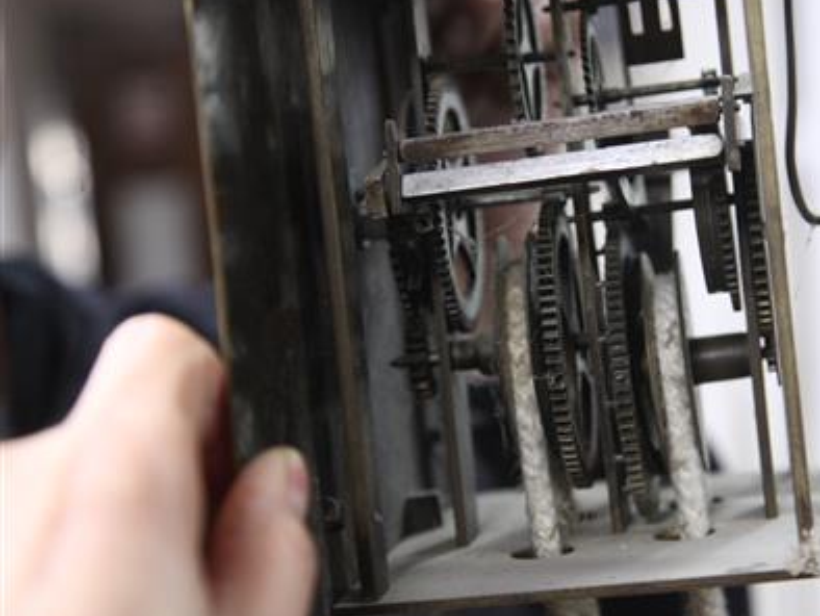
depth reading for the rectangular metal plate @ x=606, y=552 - 472mm.
